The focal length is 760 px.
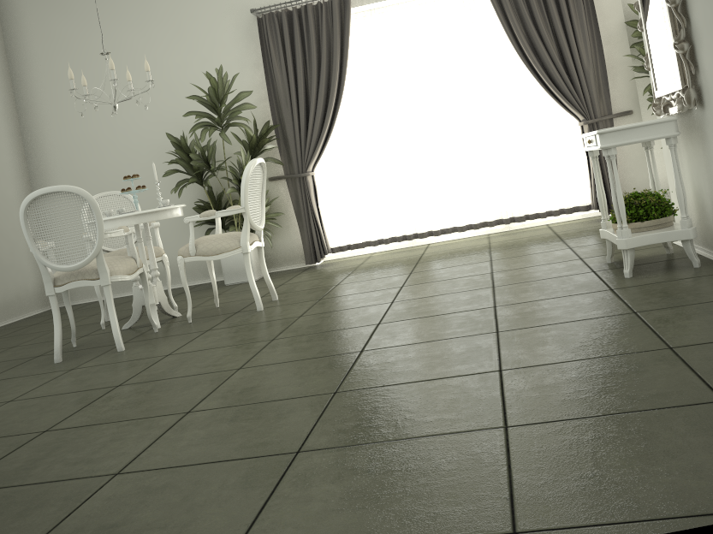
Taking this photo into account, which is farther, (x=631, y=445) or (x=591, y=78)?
(x=591, y=78)

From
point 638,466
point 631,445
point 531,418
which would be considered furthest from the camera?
point 531,418

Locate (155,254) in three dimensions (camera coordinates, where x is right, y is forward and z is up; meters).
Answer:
(-1.58, 5.96, 0.10)

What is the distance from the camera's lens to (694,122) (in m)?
4.03

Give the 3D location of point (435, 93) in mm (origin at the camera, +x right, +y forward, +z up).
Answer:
(775, 7304, 1700)

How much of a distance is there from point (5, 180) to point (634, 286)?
21.4ft

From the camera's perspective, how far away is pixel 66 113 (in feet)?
26.4

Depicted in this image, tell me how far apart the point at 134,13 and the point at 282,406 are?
6243 mm

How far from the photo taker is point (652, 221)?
413 cm

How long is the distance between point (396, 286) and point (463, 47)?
305 centimetres

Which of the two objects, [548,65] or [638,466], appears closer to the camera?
[638,466]

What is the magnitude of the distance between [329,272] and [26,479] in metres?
4.49

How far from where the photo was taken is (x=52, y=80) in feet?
26.3

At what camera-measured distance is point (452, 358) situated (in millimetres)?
3051

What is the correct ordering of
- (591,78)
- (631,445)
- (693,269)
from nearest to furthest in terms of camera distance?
(631,445), (693,269), (591,78)

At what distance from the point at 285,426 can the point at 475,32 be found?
5541mm

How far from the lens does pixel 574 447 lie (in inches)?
77.3

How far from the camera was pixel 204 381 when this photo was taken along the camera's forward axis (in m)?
3.46

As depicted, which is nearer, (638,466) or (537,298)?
(638,466)

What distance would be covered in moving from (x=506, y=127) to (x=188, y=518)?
5921 mm

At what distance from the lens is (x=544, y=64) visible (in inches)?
273

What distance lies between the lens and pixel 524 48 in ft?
22.7

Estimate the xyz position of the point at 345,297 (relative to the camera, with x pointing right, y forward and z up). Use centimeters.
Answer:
(-8, 521, -20)
